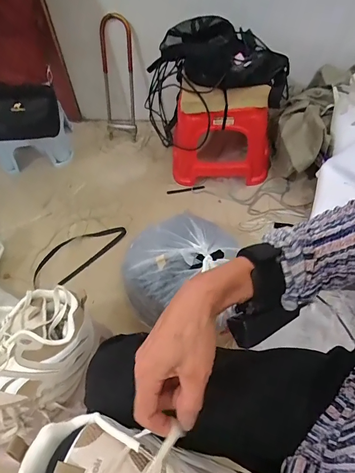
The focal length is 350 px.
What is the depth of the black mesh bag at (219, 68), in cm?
95.2
